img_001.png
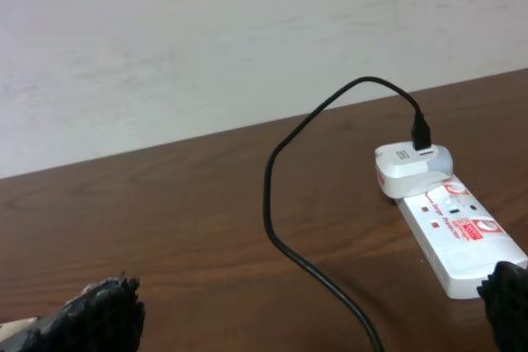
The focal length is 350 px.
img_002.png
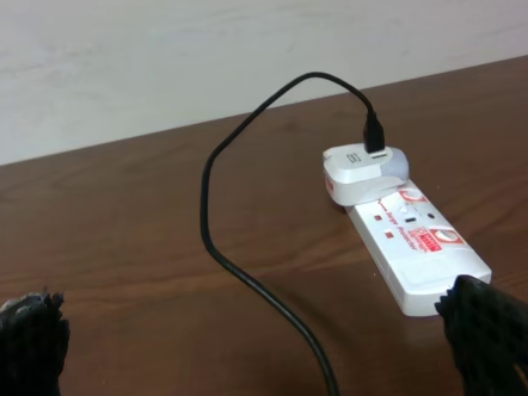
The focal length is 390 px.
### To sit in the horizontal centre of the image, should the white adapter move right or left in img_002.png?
Left

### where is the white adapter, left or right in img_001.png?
Right

